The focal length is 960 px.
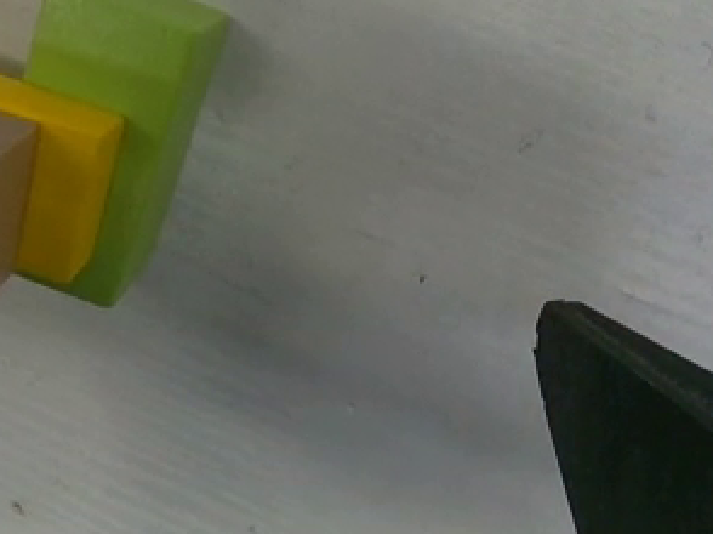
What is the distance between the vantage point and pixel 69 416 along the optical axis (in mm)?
191

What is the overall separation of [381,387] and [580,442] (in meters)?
0.06

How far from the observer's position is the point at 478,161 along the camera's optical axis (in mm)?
167

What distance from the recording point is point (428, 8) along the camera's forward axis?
0.16 meters

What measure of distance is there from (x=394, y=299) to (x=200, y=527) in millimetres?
65

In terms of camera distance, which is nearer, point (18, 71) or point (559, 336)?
point (559, 336)

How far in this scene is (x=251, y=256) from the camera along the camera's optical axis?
0.577ft

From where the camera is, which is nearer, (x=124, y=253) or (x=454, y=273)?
(x=124, y=253)

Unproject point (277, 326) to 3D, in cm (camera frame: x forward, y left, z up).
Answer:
(18.1, 1.5, -1.1)

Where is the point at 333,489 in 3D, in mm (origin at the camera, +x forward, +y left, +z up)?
(194, 5, -44)

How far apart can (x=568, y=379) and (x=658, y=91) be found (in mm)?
54

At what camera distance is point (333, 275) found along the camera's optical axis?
17.6cm

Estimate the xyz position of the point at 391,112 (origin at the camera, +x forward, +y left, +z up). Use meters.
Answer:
(0.165, -0.006, 0.027)

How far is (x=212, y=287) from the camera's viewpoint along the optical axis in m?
0.18

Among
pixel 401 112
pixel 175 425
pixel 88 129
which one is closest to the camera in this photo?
pixel 88 129

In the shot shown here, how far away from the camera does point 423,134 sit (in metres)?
0.17

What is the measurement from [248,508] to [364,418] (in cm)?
3.2

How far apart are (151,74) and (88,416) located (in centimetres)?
8.1

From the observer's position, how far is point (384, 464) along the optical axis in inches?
7.51

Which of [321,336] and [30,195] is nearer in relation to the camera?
[30,195]

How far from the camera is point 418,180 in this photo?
0.554 ft

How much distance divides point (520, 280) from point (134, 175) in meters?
0.07

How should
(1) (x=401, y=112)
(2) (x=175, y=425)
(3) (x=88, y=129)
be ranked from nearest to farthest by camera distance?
(3) (x=88, y=129) → (1) (x=401, y=112) → (2) (x=175, y=425)
